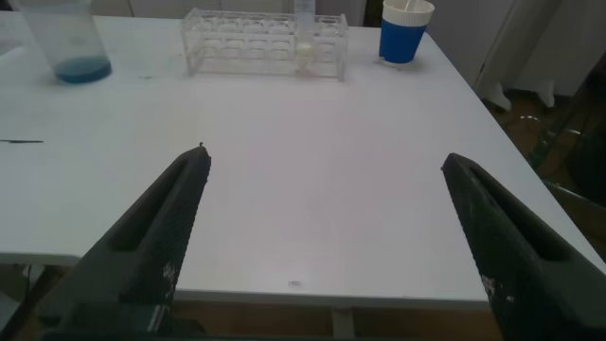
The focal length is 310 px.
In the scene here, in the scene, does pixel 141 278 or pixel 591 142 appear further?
pixel 591 142

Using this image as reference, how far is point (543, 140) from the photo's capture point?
1034 millimetres

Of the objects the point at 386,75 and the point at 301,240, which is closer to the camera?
the point at 301,240

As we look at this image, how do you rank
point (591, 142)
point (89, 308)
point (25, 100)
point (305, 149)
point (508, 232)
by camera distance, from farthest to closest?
point (591, 142)
point (25, 100)
point (305, 149)
point (508, 232)
point (89, 308)

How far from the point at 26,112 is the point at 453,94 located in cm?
58.0

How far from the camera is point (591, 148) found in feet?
4.069

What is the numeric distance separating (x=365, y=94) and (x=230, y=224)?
281mm

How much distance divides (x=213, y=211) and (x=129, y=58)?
37.3 centimetres

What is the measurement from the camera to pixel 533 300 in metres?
0.073

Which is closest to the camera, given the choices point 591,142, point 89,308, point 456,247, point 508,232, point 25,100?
point 89,308

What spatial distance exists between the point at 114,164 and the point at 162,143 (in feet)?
0.177

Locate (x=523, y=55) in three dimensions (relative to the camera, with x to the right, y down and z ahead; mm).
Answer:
(1196, -636, 1634)

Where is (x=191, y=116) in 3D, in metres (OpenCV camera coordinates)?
(-0.139, -0.074, 0.392)

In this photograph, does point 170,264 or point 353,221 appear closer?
point 170,264

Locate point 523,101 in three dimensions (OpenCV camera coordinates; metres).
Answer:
(1.295, -0.418, 1.770)

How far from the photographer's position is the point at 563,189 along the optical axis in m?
1.148

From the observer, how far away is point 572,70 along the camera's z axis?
1.675 meters

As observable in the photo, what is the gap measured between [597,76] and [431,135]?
87.0cm

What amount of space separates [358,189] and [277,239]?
98 mm

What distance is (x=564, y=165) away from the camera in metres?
1.361

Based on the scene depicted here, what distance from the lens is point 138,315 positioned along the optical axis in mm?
61

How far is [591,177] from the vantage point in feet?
4.033

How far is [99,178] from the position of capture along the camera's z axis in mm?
310
